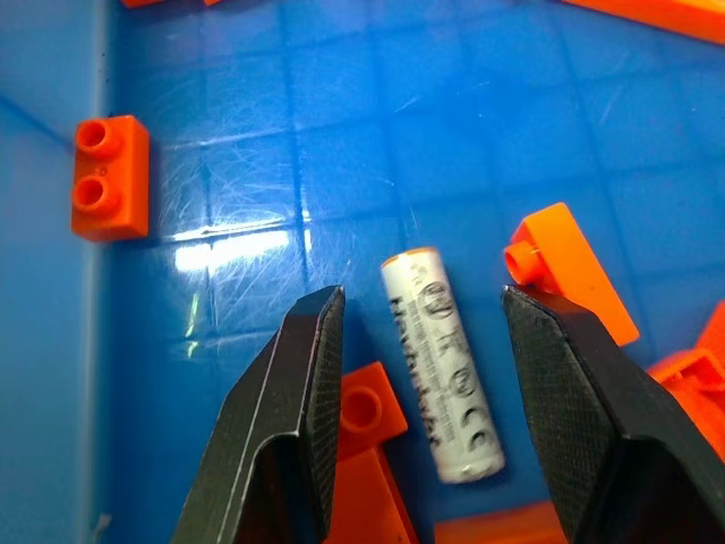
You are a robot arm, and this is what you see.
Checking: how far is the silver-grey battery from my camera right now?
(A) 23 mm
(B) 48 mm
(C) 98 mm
C
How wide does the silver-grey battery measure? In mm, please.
14 mm
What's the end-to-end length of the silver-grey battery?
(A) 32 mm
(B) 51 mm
B
